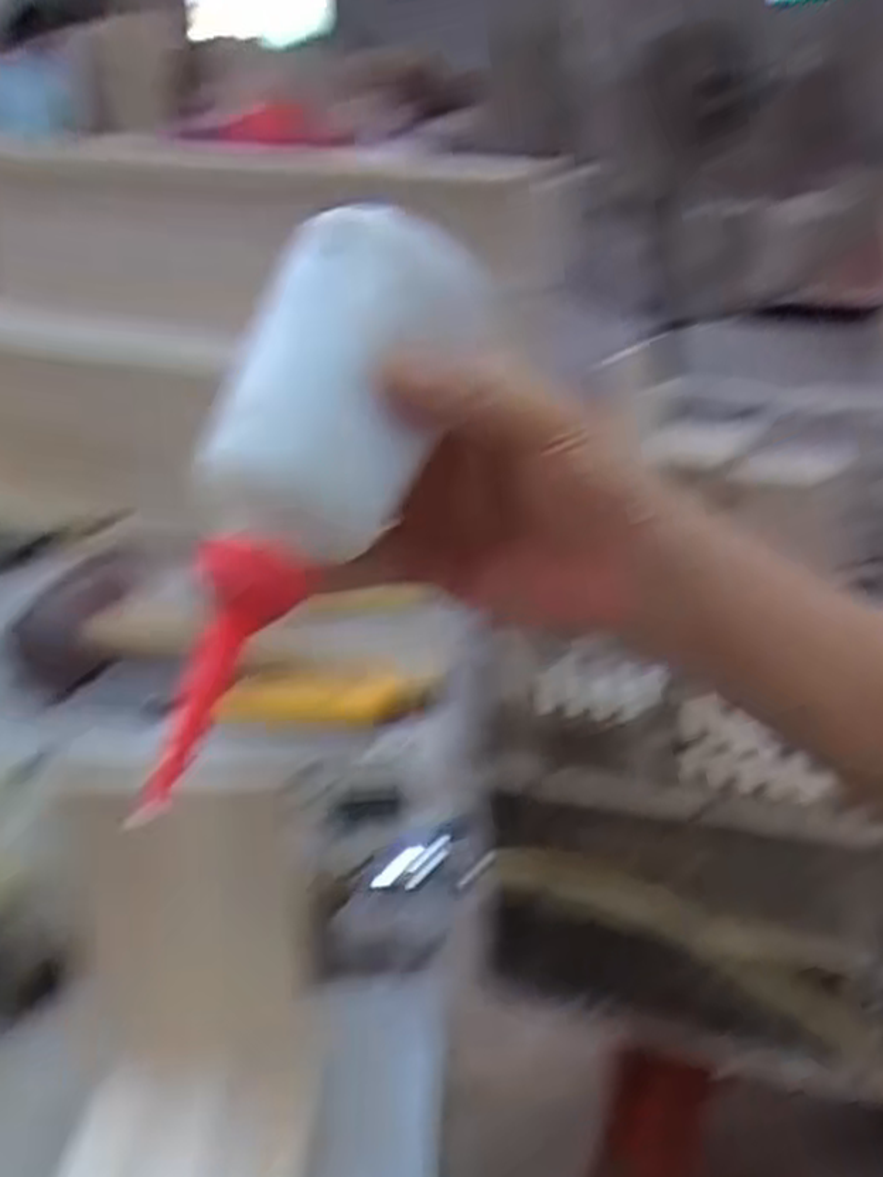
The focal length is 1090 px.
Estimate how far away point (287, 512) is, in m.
0.29
